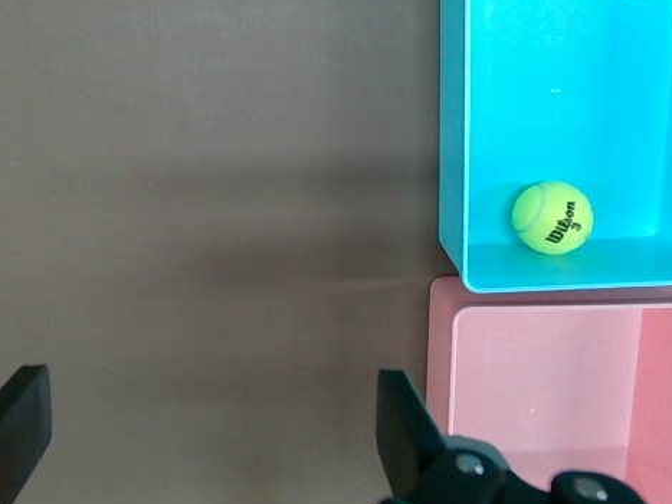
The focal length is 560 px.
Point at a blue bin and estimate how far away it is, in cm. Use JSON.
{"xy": [453, 92], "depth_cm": 47.6}
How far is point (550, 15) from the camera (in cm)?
52.3
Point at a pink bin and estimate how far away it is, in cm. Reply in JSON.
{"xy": [540, 411], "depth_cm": 58.9}
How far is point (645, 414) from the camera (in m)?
0.57
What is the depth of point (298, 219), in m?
0.56
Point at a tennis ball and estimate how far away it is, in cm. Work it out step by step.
Position in the image: (551, 218)
Opposite edges: (552, 182), (552, 255)
Apparent size = 255 - 182 = 73 px
Physical size ~ 6.8 cm
Depth = focal length * physical size / apparent size = 560 * 6.8 / 73 = 52.2 cm
